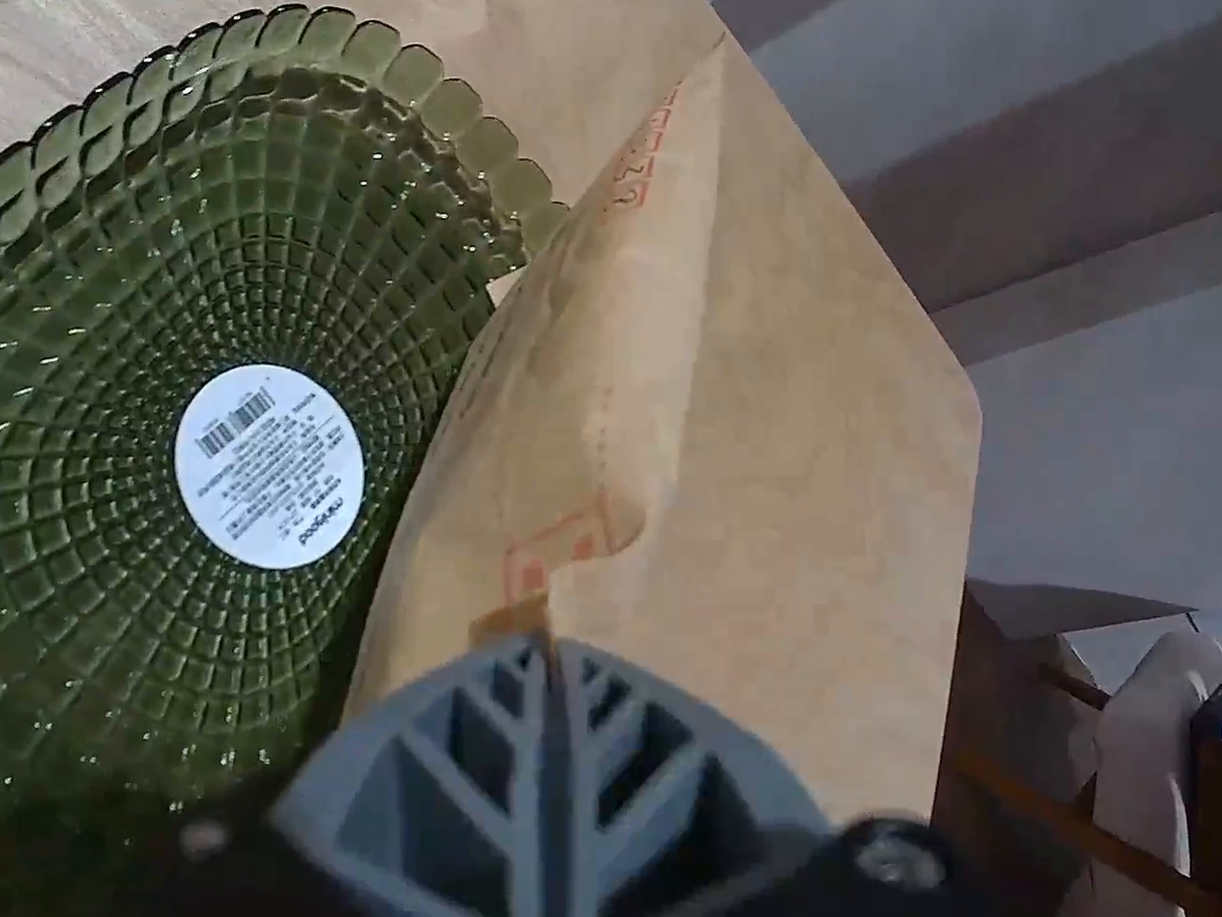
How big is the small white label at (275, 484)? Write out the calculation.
True span: about 4.5 cm
Endpoints: (236, 367), (302, 565)
Span in pixels = sqrt((302 - 236)^2 + (565 - 367)^2) = 209 px
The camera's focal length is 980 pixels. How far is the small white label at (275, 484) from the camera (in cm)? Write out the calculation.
Distance = focal length * true span / span in pixels = 980 * 4.5 / 209 = 21.1 cm
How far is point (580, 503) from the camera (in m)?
0.135
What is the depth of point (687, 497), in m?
0.313
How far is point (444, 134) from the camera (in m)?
0.247
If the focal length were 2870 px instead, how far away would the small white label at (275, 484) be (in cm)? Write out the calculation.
Distance = focal length * true span / span in pixels = 2870 * 4.5 / 209 = 61.8 cm
